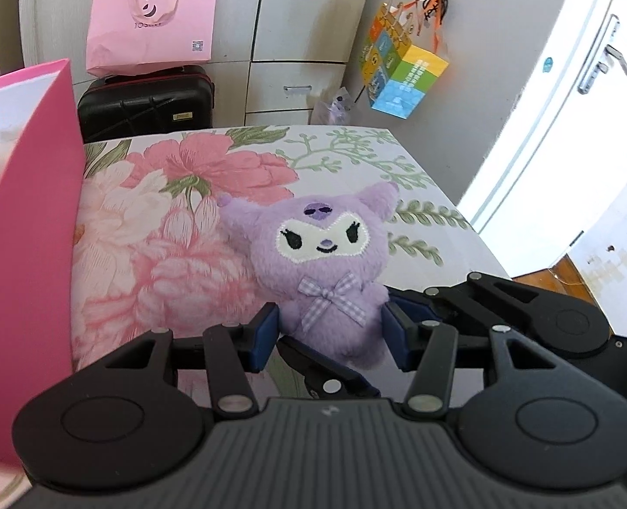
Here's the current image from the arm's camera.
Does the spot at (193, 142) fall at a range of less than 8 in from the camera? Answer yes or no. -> no
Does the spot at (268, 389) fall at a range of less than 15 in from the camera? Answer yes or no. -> yes
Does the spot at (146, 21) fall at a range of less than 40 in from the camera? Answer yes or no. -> yes
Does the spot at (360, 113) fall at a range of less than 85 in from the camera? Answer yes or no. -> yes
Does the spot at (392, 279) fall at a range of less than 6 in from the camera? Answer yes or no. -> no
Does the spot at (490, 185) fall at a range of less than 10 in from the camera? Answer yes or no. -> no
